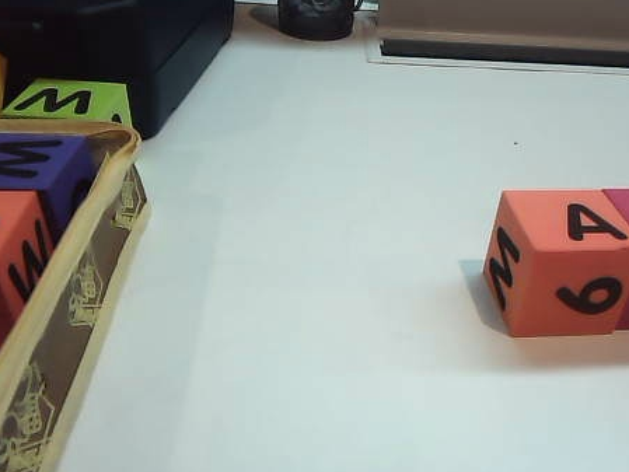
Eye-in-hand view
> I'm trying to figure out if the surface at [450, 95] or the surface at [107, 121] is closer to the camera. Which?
the surface at [107, 121]
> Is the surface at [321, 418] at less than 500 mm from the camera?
yes
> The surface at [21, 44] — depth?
about 391 mm
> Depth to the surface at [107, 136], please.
about 349 mm
